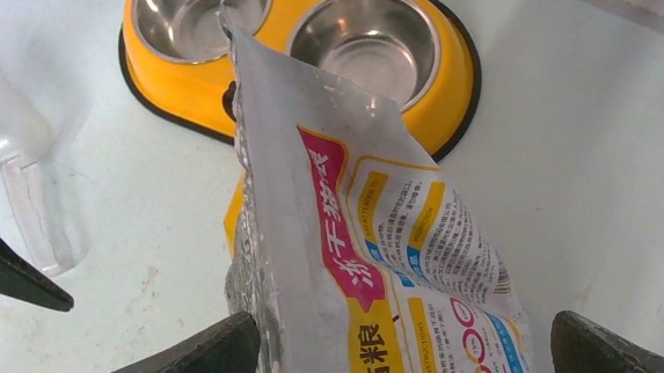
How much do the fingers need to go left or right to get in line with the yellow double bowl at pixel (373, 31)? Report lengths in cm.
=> 2.9 cm left
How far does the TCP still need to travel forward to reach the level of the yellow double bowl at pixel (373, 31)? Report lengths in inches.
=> 15.6 in
